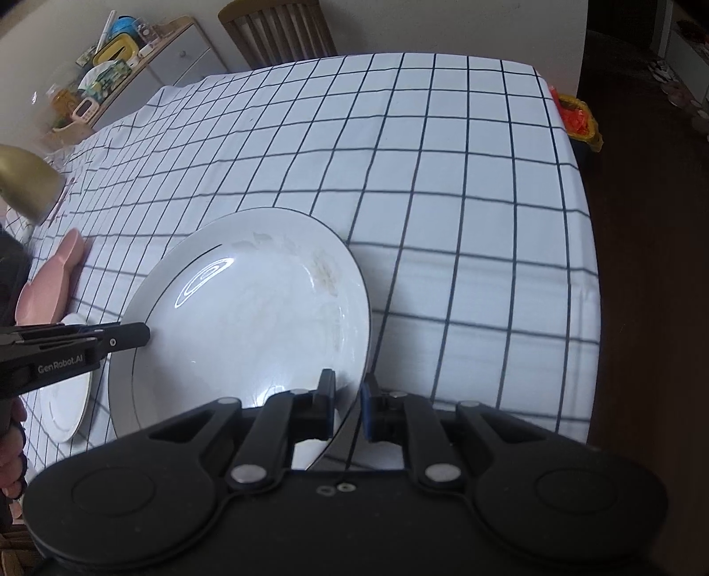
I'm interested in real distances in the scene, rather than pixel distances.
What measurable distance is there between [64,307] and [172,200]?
8.52 inches

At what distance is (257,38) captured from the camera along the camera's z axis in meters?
0.858

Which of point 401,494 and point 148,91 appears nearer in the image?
point 401,494

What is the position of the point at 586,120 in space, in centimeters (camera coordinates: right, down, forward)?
(75.7, -57.3, 71.8)

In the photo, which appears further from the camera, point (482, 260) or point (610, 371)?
point (610, 371)

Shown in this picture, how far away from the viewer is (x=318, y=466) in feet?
0.597

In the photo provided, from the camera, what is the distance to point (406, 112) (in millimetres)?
271

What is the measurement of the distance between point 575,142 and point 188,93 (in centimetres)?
103.9

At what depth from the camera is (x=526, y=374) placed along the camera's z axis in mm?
167

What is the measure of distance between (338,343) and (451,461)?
111 millimetres

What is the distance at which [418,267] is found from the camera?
0.212m

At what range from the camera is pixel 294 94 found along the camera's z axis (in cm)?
33.5

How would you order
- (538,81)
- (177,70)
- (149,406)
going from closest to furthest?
(149,406)
(538,81)
(177,70)

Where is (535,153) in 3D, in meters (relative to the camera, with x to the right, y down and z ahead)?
(0.152, -0.120, 0.217)

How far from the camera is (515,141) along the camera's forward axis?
0.744 ft

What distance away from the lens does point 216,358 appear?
0.639 ft

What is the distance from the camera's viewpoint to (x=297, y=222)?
0.632ft

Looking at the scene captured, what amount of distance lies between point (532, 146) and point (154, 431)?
300 millimetres

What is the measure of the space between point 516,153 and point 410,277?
0.142 meters

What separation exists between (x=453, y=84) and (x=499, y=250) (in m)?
0.201

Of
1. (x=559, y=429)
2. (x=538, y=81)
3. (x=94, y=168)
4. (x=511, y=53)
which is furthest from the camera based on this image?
(x=511, y=53)

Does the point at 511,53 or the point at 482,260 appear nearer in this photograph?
the point at 482,260

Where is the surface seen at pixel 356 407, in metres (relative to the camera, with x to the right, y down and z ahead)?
(0.005, 0.063, 0.189)
